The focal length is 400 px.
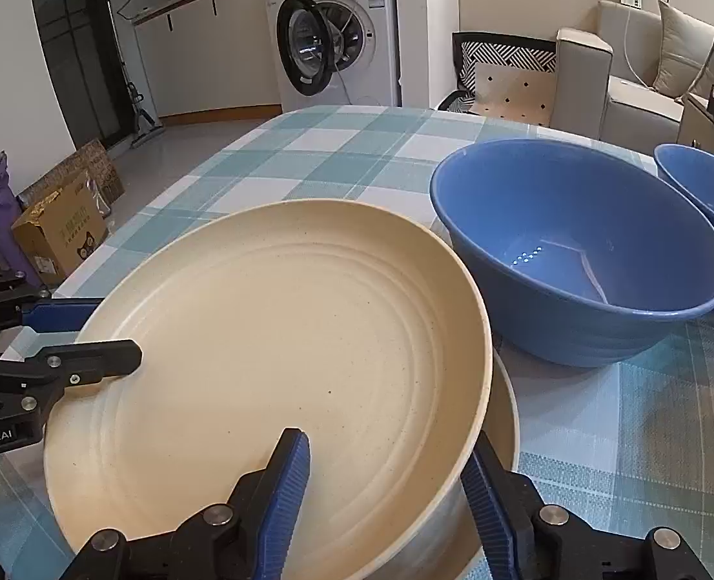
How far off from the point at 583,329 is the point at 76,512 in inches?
8.75

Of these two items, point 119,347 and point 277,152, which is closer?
point 119,347

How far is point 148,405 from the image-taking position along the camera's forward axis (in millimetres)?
159

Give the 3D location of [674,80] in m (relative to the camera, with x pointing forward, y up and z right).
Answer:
(1.087, 0.956, 1.294)

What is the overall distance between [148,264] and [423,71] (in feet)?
5.423

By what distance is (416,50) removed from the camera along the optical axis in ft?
4.737

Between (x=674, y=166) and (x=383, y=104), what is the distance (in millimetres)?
1576

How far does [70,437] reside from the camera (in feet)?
0.449

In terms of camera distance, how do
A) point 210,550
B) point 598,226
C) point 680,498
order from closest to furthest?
1. point 210,550
2. point 680,498
3. point 598,226

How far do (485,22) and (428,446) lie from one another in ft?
7.170

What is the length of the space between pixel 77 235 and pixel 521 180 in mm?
1480

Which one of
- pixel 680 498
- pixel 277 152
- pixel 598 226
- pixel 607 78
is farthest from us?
pixel 607 78

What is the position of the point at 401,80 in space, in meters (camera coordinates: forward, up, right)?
(1.569, 0.931, 0.180)

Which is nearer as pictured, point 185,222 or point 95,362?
point 95,362

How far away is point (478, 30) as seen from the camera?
5.507 feet

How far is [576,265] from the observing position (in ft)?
0.774

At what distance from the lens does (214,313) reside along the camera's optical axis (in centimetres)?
19.1

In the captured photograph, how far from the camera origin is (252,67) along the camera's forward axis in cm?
187.6

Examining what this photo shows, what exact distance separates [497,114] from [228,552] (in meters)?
2.120

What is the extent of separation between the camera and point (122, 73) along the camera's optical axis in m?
2.004

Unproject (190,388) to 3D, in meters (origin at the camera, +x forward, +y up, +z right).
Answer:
(0.163, -0.042, -0.076)

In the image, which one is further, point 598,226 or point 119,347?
point 598,226

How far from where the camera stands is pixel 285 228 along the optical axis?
21.2 cm
